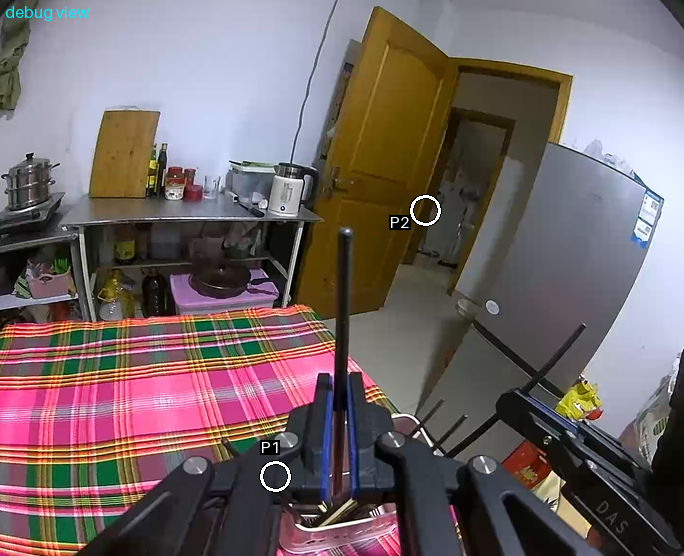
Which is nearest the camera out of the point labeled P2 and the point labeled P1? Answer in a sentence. Comparing the point labeled P2 and the point labeled P1, the smaller distance from the camera belongs to the point labeled P1.
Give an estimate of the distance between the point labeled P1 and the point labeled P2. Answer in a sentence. The distance from the point labeled P1 to the point labeled P2 is 351 centimeters.
